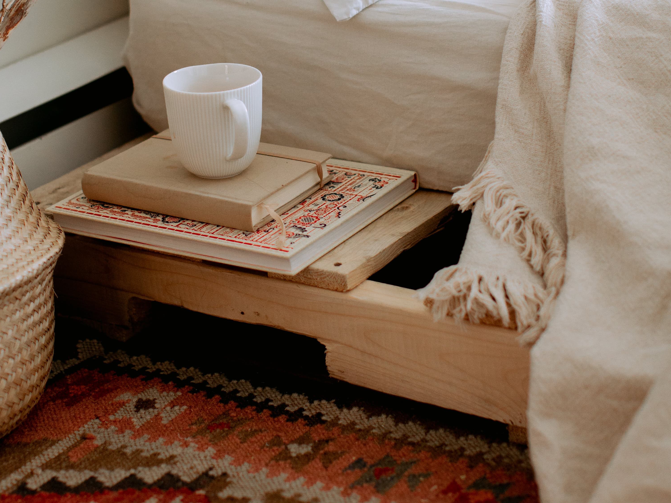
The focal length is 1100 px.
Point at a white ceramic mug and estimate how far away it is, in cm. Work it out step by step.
Pixel: (214, 117)
Endpoints: (210, 64), (219, 178)
Size in pixels = sqrt((219 - 210)^2 + (178 - 64)^2) = 114 px
True size ≈ 9.2 cm
Depth = focal length * true size / size in pixels = 1100 * 9.2 / 114 = 88.8 cm
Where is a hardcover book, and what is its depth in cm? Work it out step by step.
Pixel: (265, 243)
Endpoints: (66, 230), (414, 188)
Size in pixels = sqrt((414 - 66)^2 + (230 - 188)^2) = 351 px
True size ≈ 29.1 cm
Depth = focal length * true size / size in pixels = 1100 * 29.1 / 351 = 91.2 cm
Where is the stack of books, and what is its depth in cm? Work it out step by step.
Pixel: (233, 203)
Endpoints: (47, 210), (415, 187)
Size in pixels = sqrt((415 - 47)^2 + (210 - 187)^2) = 369 px
True size ≈ 30.8 cm
Depth = focal length * true size / size in pixels = 1100 * 30.8 / 369 = 91.8 cm
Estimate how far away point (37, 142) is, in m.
1.159
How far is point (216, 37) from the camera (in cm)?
105.4
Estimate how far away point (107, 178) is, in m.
0.944
